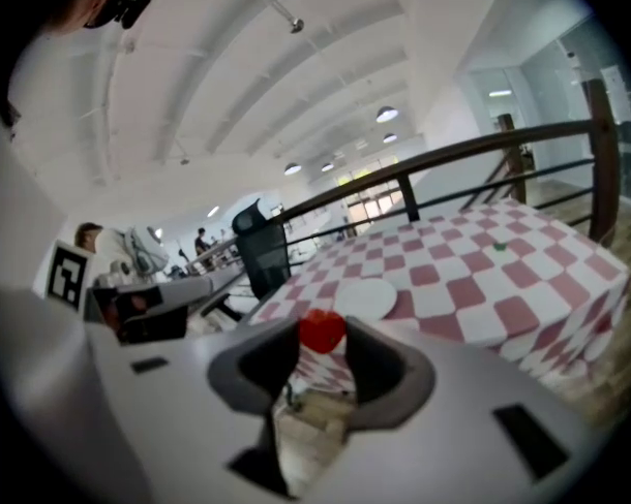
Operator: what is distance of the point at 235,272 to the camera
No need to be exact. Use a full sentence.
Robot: The image puts the point at 235,272 at a depth of 1243 mm.
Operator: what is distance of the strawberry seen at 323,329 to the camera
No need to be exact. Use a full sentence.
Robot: The image puts the strawberry seen at 323,329 at a depth of 104 mm.
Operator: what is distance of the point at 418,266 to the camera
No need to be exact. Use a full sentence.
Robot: The image puts the point at 418,266 at a depth of 367 mm.
